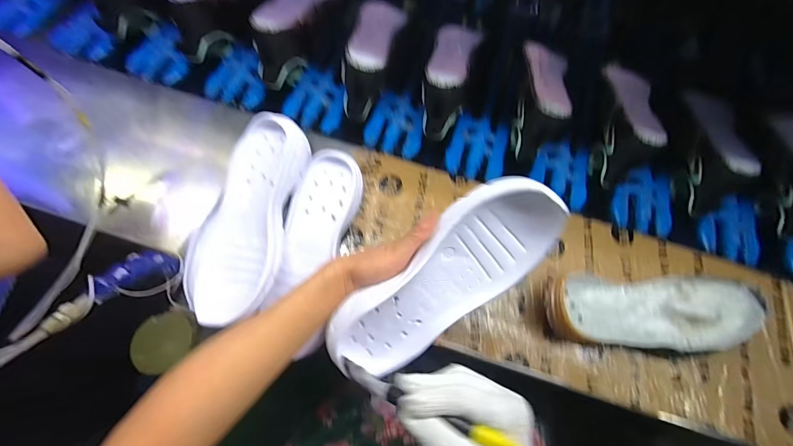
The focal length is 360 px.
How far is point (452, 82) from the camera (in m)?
0.546
